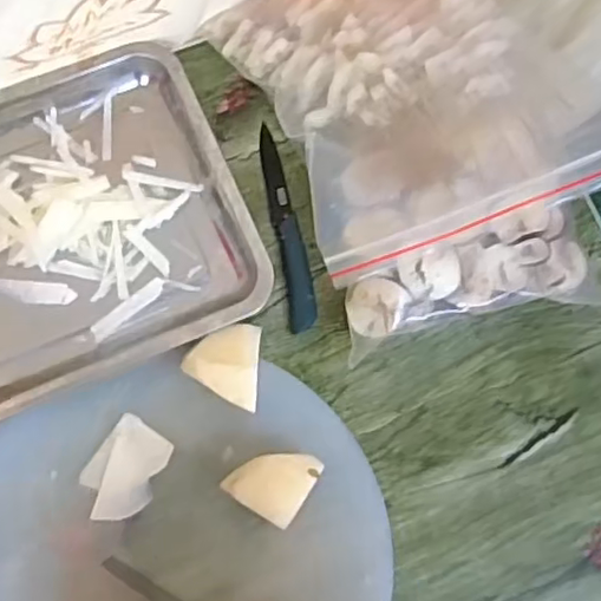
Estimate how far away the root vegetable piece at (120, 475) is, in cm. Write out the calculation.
Opposite edges: (156, 431), (91, 520)
Actual size parallel to the image plane ≈ 8.9 cm
Size in pixels = √((156 - 91)² + (520 - 431)²) = 110 px
Focal length ≈ 720 px
Distance = focal length × actual size / size in pixels = 720 × 8.9 / 110 = 58.3 cm
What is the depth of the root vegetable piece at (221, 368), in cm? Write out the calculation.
Opposite edges: (245, 323), (245, 411)
Actual size parallel to the image plane ≈ 7.1 cm
Size in pixels = 411 - 323 = 88 px
Distance = focal length × actual size / size in pixels = 720 × 7.1 / 88 = 58.1 cm
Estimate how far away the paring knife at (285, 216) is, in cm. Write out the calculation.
Opposite edges: (266, 124), (303, 333)
Actual size parallel to the image plane ≈ 18.6 cm
Size in pixels = √((303 - 266)² + (333 - 124)²) = 212 px
Distance = focal length × actual size / size in pixels = 720 × 18.6 / 212 = 63.2 cm
